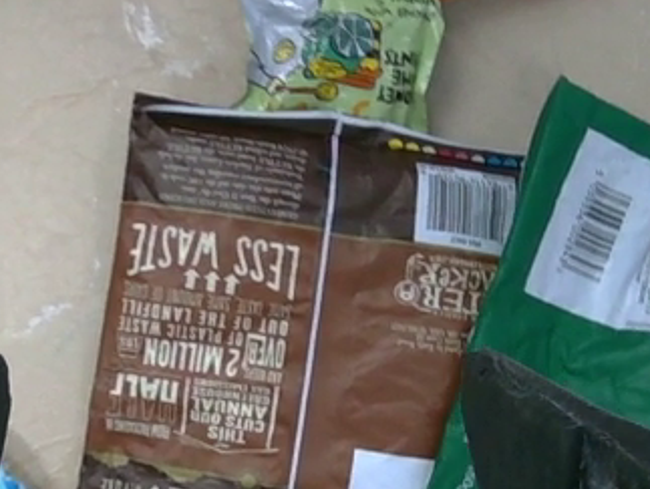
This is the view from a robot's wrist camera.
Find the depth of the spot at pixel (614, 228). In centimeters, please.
31.2 centimeters
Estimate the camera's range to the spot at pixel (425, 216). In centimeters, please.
30.8 centimeters
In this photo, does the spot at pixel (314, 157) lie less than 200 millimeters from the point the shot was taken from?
Nope
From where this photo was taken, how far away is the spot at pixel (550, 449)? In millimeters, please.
109 millimeters
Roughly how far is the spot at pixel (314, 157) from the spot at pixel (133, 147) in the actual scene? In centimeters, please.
7.0 centimeters
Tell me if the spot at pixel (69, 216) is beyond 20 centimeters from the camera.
Yep
